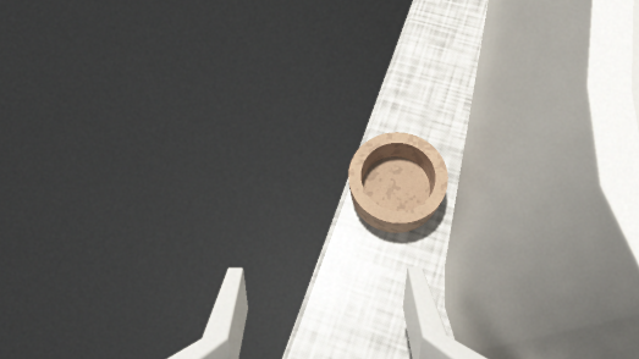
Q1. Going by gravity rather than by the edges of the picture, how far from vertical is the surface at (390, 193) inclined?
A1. About 90°.

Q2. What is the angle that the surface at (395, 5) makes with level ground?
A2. About 0°.

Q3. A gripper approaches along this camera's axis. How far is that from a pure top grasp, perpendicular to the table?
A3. About 23°.

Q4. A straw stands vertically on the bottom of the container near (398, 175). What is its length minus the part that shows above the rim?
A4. About 1.0 cm.

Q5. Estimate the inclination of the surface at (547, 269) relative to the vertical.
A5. About 0°.

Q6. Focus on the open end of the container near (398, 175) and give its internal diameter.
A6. About 2.5 cm.

